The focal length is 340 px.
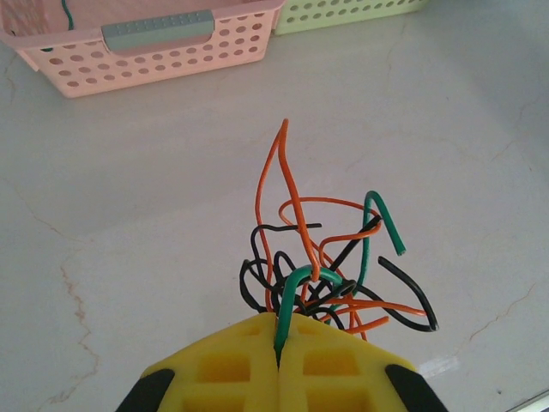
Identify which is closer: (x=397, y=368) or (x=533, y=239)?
(x=397, y=368)

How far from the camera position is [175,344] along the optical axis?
264mm

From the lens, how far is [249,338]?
77 mm

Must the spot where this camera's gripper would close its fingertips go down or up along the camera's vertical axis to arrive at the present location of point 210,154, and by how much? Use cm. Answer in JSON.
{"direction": "up", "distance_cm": 8.2}

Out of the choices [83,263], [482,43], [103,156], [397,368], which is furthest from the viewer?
[482,43]

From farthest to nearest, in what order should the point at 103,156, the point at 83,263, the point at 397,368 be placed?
the point at 103,156 → the point at 83,263 → the point at 397,368

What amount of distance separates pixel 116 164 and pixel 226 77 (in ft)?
0.44

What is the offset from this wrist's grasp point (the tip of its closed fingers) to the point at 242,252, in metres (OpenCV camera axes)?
(-0.030, 0.006, 0.198)

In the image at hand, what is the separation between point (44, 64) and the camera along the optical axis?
250 mm

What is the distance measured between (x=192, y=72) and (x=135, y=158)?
0.10 m

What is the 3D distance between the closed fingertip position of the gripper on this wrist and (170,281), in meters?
0.20

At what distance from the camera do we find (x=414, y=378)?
0.06m

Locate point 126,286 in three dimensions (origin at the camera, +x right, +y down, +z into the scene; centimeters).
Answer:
(-11.9, 6.5, 27.0)

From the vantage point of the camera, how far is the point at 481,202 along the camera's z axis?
34.2cm

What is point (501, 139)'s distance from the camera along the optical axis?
36.8 centimetres

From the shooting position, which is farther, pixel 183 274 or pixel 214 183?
pixel 214 183

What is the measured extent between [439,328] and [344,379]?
28.6 cm

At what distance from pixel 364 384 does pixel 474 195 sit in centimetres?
34.4

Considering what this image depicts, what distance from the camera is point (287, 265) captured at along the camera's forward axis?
29.4 centimetres

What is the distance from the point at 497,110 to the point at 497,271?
0.18m

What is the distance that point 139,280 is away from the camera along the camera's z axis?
0.27m

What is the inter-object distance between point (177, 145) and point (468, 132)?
1.001ft

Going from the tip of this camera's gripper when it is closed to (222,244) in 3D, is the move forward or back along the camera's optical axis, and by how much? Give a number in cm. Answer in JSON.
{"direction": "forward", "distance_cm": 19.7}

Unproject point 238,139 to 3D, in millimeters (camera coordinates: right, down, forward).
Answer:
(-35, -62, 318)

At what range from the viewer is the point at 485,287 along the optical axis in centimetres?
31.8

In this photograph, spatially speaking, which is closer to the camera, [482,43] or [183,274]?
[183,274]

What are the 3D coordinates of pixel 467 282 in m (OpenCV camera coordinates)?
(0.183, 0.073, 0.317)
